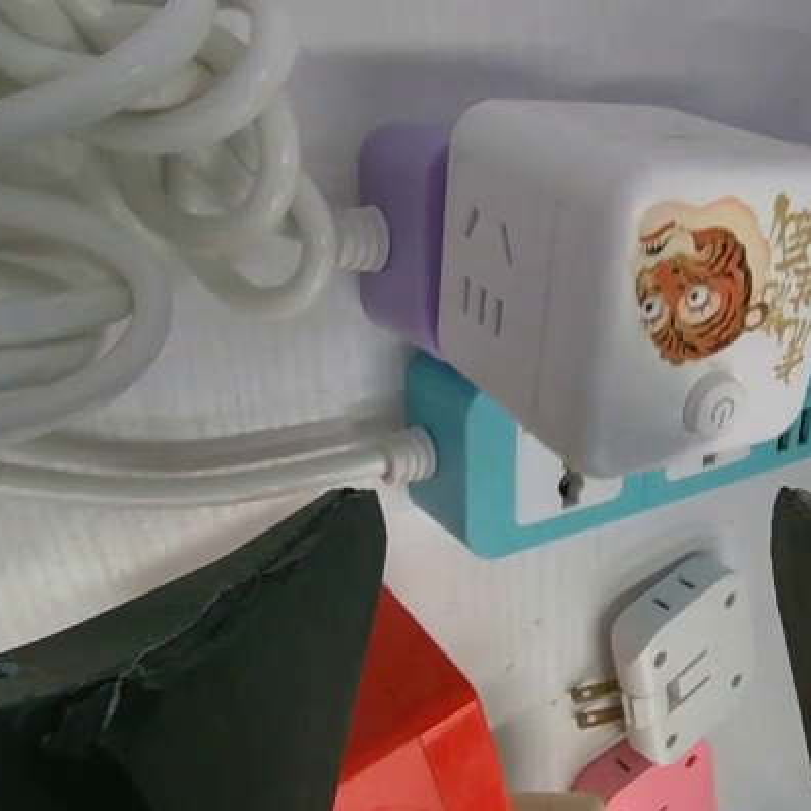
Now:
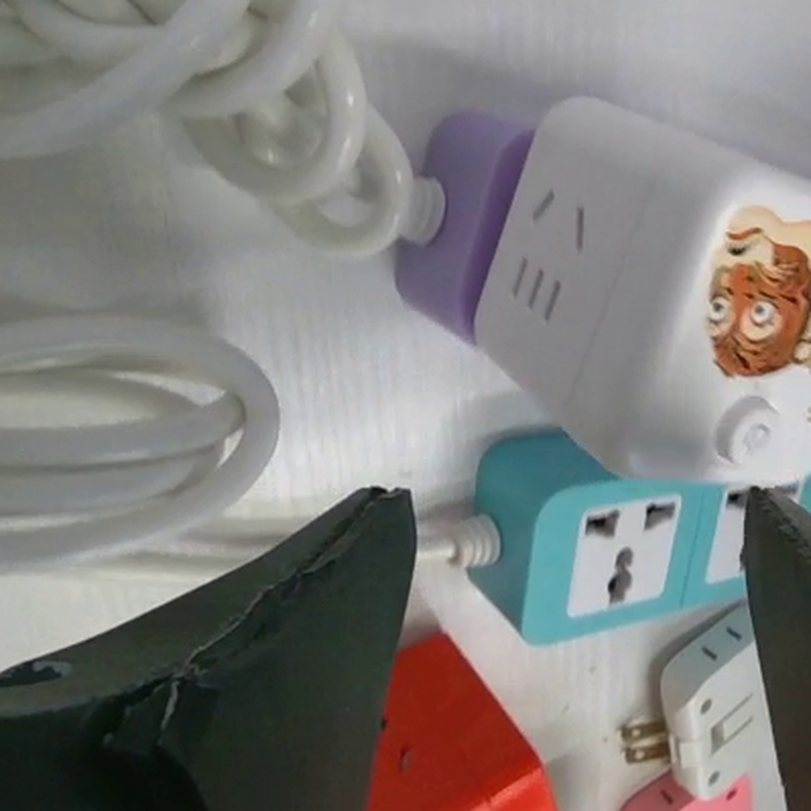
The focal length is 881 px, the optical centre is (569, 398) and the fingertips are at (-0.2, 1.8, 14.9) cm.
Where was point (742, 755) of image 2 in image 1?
[701, 716]
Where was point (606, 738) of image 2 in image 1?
[555, 701]
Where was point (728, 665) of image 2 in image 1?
[681, 615]
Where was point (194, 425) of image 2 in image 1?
[69, 309]
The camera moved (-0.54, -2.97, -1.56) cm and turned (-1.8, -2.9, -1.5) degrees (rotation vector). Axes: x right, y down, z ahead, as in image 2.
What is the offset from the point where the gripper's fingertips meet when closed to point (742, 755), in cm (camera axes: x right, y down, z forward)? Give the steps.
Same point in image 1: (701, 716)
Lens distortion: small
Without the rotation = (701, 716) rotated by (1.8, 2.9, 1.5) degrees = (737, 692)
Parallax in y = 692 − 755 = -63 px
Pixels from centre = 692 − 398 = 294 px
Depth = (focal length × move down − pixels from centre × move ahead) / parallax = (881 × (-2.97) − 294 × (-1.56)) / (-63) = (-2616.57 − (-458.64)) / (-63) = -2157.93 / (-63) = 34.3 cm
Right of the camera = (x − centre x) × depth / focal length = (742 − 569) × 34.3 / 881 = 6.7 cm
Down from the camera = (y − centre y) × depth / focal length = (755 − 398) × 34.3 / 881 = 13.9 cm
Offset = (right, down, depth) − fingertips = (6.7, 13.9, 34.3) − (-0.2, 1.8, 14.9) = (6.9, 12.1, 19.4) cm
Between the fingers? no
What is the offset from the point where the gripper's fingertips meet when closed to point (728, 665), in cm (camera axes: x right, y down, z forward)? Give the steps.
Same point in image 1: (681, 615)
Lens distortion: small
Without the rotation = (681, 615) rotated by (1.8, 2.9, 1.5) degrees = (720, 591)
Parallax in y = 591 − 665 = -74 px
Pixels from centre = 591 − 398 = 193 px
Depth = (focal length × move down − pixels from centre × move ahead) / parallax = (881 × (-2.97) − 193 × (-1.56)) / (-74) = (-2616.57 − (-301.08)) / (-74) = -2315.49 / (-74) = 31.3 cm
Right of the camera = (x − centre x) × depth / focal length = (728 − 569) × 31.3 / 881 = 5.6 cm
Down from the camera = (y − centre y) × depth / focal length = (665 − 398) × 31.3 / 881 = 9.5 cm
Offset = (right, down, depth) − fingertips = (5.6, 9.5, 31.3) − (-0.2, 1.8, 14.9) = (5.8, 7.7, 16.4) cm
Between the fingers? no
